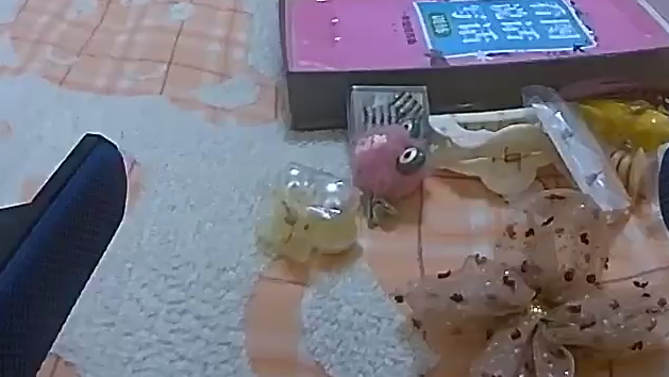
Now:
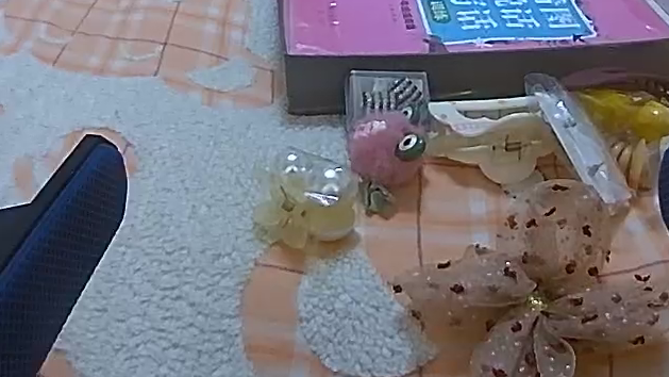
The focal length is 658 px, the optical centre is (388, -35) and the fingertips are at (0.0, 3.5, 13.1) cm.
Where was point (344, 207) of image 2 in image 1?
[346, 220]
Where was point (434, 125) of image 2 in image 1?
[434, 138]
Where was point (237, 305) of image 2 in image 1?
[242, 318]
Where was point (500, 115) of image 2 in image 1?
[499, 127]
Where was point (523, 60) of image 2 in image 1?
[523, 71]
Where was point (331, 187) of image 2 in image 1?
[333, 200]
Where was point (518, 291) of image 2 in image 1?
[517, 299]
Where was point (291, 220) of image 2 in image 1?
[295, 234]
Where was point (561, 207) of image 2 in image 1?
[558, 216]
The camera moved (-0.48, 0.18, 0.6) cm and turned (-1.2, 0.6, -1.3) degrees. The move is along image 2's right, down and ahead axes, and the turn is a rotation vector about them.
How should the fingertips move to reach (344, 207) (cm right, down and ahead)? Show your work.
Same point in image 1: (346, 220)
Lens distortion: large, but it mostly cancels out here
Without the rotation = (346, 220) rotated by (1.2, -0.6, 1.3) degrees = (334, 203)
Disparity in x = 334 − 344 = -10 px
Pixels from centre = 334 − 388 = -54 px
Depth = (focal length × move right − pixels from centre × move ahead) ÷ disparity = (658 × (-0.48) − (-54) × 0.6) ÷ (-10) = (-315.84 − (-32.4)) ÷ (-10) = -283.44 ÷ (-10) = 28.3 cm
Right of the camera ≈ -2.0 cm
Down from the camera ≈ 11.0 cm
Offset = (right, down, depth) − fingertips = (-2.0, 11.0, 28.3) − (0.0, 3.5, 13.1) = (-2.0, 7.5, 15.2) cm
Between the fingers? no
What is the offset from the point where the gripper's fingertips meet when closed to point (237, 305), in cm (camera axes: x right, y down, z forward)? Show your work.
Same point in image 1: (242, 318)
Lens distortion: too large to triangulate
Depth ≈ 24.1 cm
Right of the camera ≈ -6.3 cm
Down from the camera ≈ 14.1 cm
Offset = (right, down, depth) − fingertips = (-6.3, 14.1, 24.1) − (0.0, 3.5, 13.1) = (-6.3, 10.6, 11.0) cm
Between the fingers? no
